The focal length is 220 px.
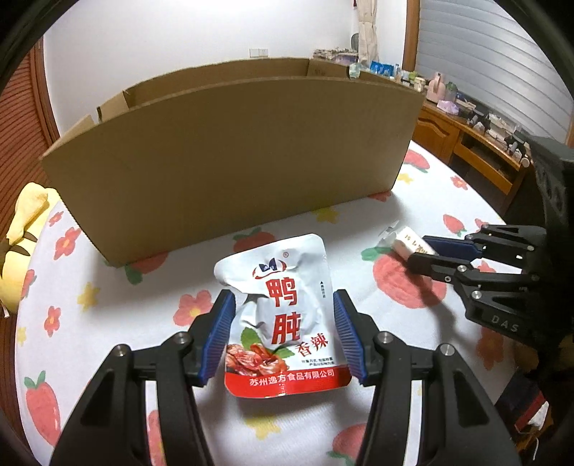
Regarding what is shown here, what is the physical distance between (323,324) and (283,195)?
0.104 meters

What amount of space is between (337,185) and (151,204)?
0.505 ft

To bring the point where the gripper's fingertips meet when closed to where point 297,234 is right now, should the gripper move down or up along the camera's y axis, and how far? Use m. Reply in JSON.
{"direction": "up", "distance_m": 0.037}

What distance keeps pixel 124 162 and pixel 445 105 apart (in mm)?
1497

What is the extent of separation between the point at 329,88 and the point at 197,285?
166mm

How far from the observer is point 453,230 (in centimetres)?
19.6

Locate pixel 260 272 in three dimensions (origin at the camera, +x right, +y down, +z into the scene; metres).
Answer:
(-0.014, 0.019, 0.121)

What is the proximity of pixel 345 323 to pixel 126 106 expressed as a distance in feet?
1.192

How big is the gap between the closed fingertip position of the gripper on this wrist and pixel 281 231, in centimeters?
7.1

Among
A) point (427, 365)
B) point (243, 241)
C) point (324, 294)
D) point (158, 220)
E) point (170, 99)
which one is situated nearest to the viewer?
point (427, 365)

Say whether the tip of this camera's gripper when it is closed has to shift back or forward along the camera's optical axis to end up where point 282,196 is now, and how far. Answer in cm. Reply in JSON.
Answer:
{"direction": "forward", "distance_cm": 4.6}

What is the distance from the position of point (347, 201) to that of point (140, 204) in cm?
18.7

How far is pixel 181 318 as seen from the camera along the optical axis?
0.135 meters

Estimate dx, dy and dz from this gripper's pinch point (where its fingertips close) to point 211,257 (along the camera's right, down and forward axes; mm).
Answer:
(-59, -18, 39)

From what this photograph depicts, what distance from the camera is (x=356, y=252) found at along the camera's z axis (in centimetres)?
17.6

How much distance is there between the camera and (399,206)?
0.217 metres

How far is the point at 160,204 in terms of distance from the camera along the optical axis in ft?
0.438

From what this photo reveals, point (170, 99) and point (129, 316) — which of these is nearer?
point (170, 99)

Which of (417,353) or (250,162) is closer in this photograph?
(417,353)

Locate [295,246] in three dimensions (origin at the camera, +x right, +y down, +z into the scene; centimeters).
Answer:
(0.6, 0.5, 12.7)

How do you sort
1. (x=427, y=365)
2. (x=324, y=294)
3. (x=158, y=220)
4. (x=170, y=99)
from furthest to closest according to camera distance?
1. (x=158, y=220)
2. (x=324, y=294)
3. (x=170, y=99)
4. (x=427, y=365)

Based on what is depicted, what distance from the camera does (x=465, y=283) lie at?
0.106m

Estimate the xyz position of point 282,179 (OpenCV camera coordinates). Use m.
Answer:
(-0.002, -0.044, 0.162)

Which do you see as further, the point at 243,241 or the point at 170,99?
the point at 243,241

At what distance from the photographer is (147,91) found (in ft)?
0.730

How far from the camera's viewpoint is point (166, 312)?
13.7 centimetres

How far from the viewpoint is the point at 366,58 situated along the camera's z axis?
135.5 centimetres
